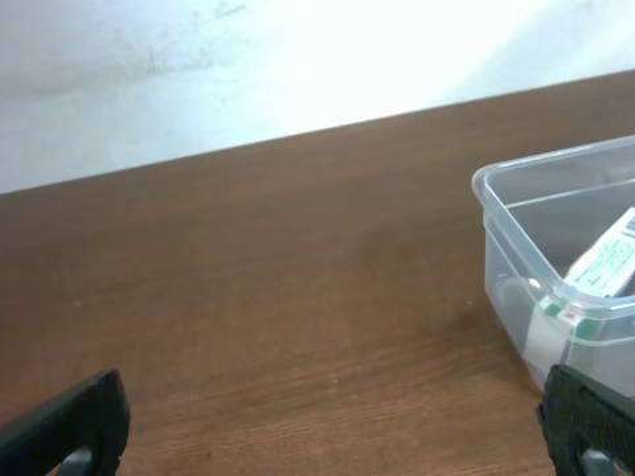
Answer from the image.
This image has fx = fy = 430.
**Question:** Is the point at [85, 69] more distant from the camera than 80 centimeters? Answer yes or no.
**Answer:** No

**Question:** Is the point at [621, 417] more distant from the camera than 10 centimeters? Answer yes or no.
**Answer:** No

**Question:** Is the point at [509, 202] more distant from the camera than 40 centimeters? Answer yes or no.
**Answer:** No

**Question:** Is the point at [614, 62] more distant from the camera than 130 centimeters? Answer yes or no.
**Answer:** No

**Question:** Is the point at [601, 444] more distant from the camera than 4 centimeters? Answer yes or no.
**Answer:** Yes

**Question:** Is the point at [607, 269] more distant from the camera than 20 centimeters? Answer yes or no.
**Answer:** Yes

